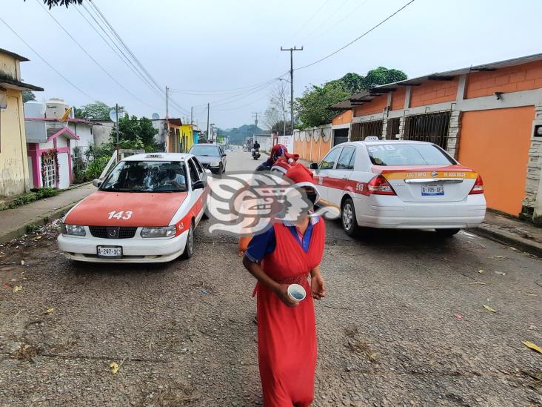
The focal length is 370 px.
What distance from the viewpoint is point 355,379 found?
2727 mm

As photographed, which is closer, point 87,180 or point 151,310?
point 151,310

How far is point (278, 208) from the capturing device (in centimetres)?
234

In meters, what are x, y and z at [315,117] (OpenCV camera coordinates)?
(3.27, -6.38, 27.77)

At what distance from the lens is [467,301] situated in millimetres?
4062

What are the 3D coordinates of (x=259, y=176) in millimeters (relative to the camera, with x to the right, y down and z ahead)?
(-154, -358, 5023)

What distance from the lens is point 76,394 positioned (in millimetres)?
2523

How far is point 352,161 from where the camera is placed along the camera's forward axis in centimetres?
650

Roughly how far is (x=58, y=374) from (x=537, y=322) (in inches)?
167

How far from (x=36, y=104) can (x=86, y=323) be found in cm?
2039

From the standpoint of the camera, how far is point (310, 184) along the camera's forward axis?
2158 millimetres

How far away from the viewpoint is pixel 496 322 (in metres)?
3.62

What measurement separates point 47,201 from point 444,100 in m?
11.0

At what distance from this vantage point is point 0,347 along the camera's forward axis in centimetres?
308

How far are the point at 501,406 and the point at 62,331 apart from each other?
11.5 feet

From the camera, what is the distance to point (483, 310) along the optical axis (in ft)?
12.6

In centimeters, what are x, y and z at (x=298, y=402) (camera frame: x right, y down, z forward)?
(15, 111, 208)

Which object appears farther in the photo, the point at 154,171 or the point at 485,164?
the point at 485,164

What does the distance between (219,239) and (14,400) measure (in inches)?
163

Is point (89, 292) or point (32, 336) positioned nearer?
point (32, 336)

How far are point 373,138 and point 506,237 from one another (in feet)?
13.1

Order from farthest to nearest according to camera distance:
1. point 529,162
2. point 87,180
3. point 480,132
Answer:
point 87,180 → point 480,132 → point 529,162

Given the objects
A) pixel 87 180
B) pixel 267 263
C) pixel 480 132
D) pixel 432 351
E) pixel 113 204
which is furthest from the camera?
pixel 87 180
